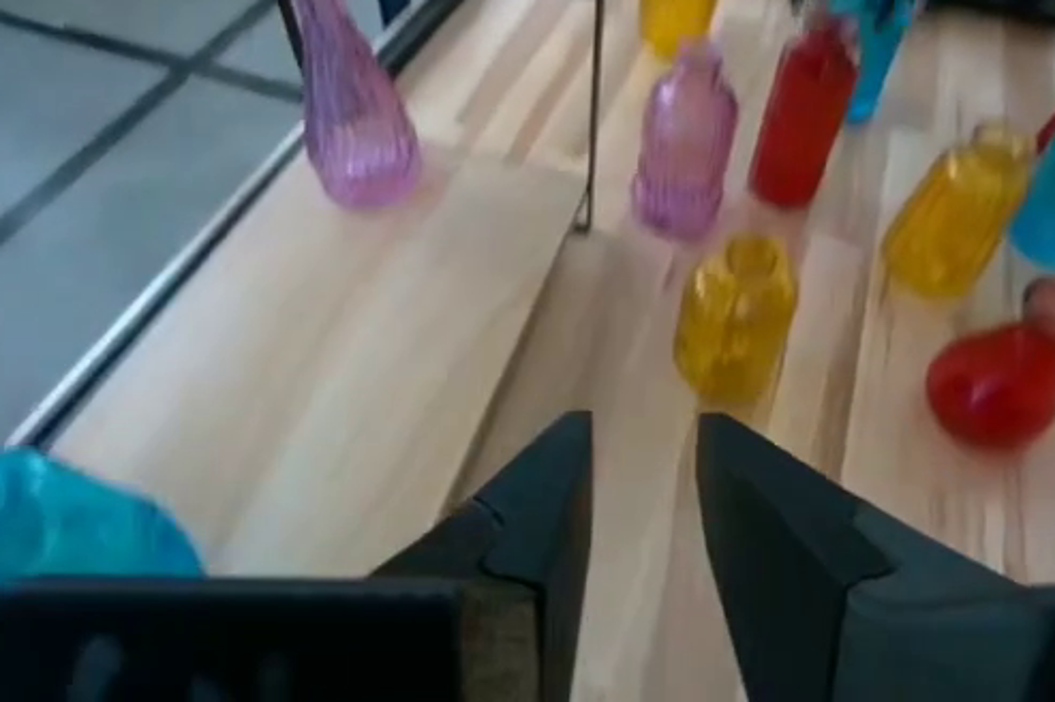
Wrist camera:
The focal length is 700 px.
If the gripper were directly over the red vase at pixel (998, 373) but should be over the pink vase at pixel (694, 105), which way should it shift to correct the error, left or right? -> left
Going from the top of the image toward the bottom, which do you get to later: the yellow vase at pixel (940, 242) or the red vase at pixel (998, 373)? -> the red vase
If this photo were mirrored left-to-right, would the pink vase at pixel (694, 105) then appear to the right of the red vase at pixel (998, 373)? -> yes
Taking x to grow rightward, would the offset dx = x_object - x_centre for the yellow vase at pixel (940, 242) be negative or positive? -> positive
